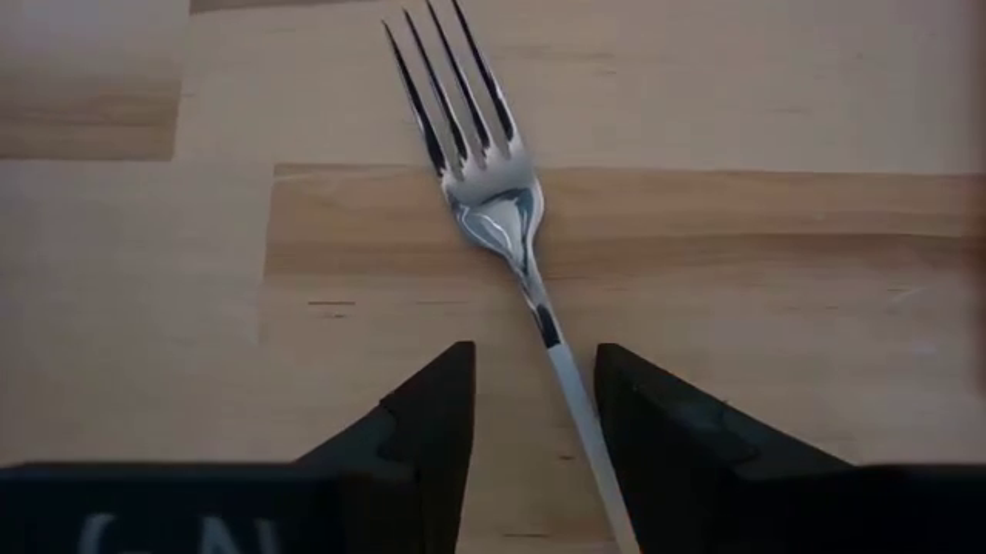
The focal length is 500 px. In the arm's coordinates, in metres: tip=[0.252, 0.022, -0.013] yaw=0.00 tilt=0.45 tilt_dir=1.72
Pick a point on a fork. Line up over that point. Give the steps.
Fork: at (493, 183)
Where the gripper would land: (542, 366)
Gap right in the image ≈ -0.011 m
Gap up in the image ≈ 0.042 m
Image right, in the arm's axes = (cos(yaw), sin(yaw)) = (cos(0.00), sin(0.00)) = (1.000, 0.000)
Image up, in the arm's axes = (-sin(yaw), cos(yaw)) = (0.000, 1.000)
Move = gap right × image right + gap up × image up = -0.011 × (1.000, 0.000) + 0.042 × (0.000, 1.000) = (-0.011, 0.042) m
Target = tip + move = (0.252, 0.022) + (-0.011, 0.042) = (0.241, 0.064) m
Length of the move = √((-0.011)² + 0.042²) = 0.043 m
Lined up before moving (within 0.02 m)? 0.043 ≥ 0.02, so no
